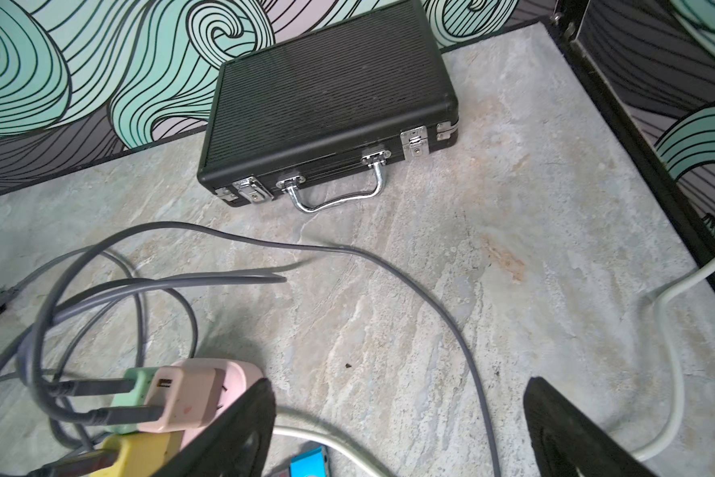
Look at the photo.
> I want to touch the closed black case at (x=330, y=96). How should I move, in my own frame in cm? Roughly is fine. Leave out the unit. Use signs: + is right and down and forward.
[-8, -8, +29]
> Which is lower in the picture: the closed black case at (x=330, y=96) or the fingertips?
the fingertips
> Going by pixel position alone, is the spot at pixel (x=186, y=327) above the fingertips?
yes
